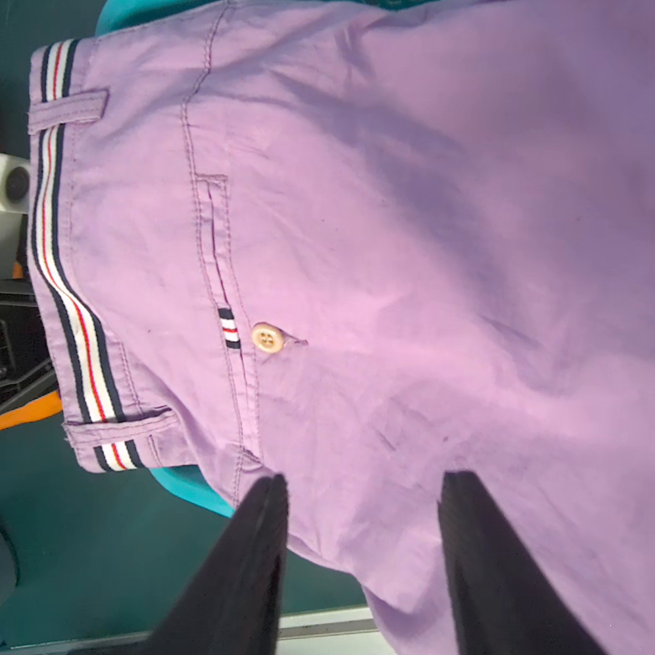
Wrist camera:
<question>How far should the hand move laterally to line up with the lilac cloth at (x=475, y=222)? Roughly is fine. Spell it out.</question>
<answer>four centimetres to the right</answer>
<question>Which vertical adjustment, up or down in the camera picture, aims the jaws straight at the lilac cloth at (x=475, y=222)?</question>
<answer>up</answer>
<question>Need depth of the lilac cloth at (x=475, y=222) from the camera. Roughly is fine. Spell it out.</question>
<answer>fifteen centimetres</answer>
